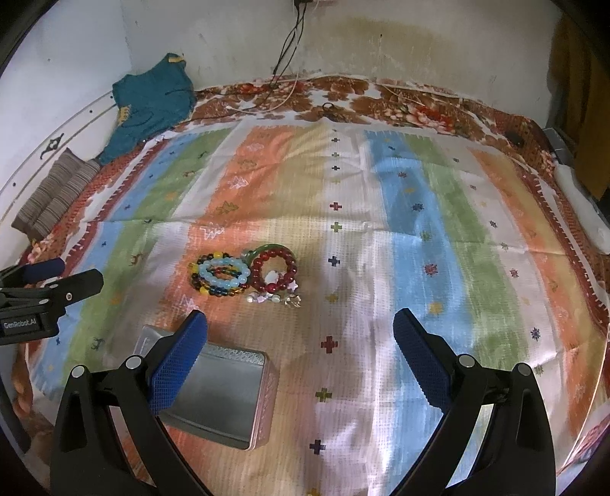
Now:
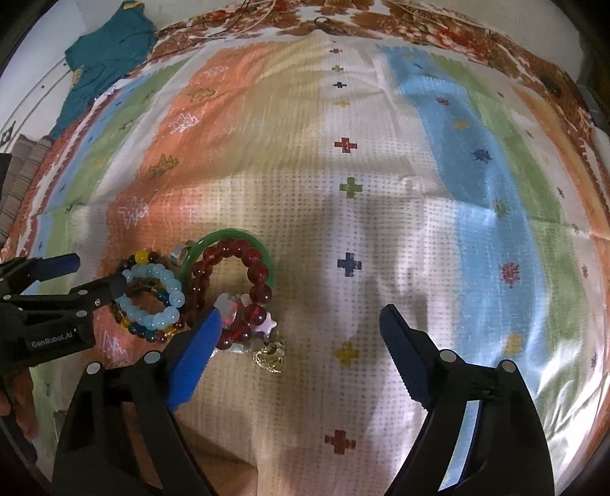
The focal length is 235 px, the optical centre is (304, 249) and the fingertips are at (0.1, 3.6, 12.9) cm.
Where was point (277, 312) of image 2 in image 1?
[298, 281]
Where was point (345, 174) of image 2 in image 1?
[333, 220]
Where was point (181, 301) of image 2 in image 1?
[248, 273]
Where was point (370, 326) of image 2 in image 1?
[343, 287]
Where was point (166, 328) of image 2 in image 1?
[237, 287]
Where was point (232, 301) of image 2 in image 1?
[276, 274]
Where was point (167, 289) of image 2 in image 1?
[239, 269]
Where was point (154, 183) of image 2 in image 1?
[223, 217]
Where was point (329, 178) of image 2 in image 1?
[326, 222]
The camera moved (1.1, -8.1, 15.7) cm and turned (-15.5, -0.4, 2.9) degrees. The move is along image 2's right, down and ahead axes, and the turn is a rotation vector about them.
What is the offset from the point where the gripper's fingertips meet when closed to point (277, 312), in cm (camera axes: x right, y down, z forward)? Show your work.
Match in image 1: (298, 281)
Lens distortion: small
With the camera's turn undone = (298, 281) rotated by (15.5, 0.4, -2.9) degrees = (300, 217)
Disparity in y = 217 - 312 = -95 px
Pixels from centre = 217 - 249 = -32 px
Depth = (focal length * move down - pixels from centre * move ahead) / disparity = (235 * (-8.1) - (-32) * 15.7) / (-95) = (-1903.5 - (-502.4)) / (-95) = -1401.1 / (-95) = 14.7 cm
Right of the camera = (x - centre x) * depth / focal length = (277 - 304) * 14.7 / 235 = -1.7 cm
Down from the camera = (y - centre y) * depth / focal length = (312 - 249) * 14.7 / 235 = 3.9 cm
From the fingertips = (right, down, depth) - fingertips = (-1.7, 3.9, 14.7) - (0.1, 3.6, 12.9) = (-1.8, 0.3, 1.8) cm
Between the fingers? no
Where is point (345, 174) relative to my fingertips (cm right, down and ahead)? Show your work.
Match in image 1: (333, 220)
Lens distortion: too large to triangulate
Depth ≈ 16.2 cm
Right of the camera ≈ 2.9 cm
Down from the camera ≈ -5.5 cm
From the fingertips = (right, down, depth) - fingertips = (2.9, -5.5, 16.2) - (0.1, 3.6, 12.9) = (2.8, -9.1, 3.3) cm
Between the fingers? no
